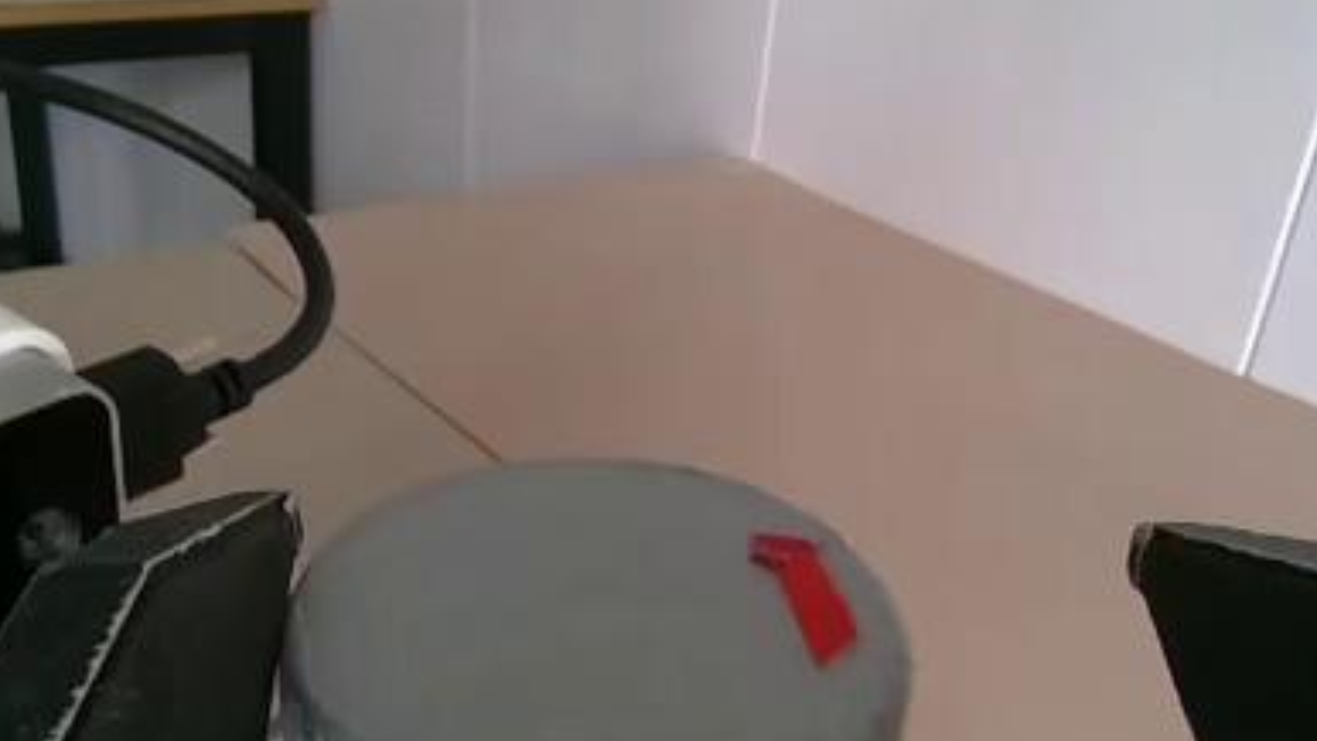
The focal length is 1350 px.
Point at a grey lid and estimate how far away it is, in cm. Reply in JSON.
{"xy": [557, 705], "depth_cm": 8.4}
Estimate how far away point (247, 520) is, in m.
0.095
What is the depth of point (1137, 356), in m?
0.718
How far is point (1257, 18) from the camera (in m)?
0.657
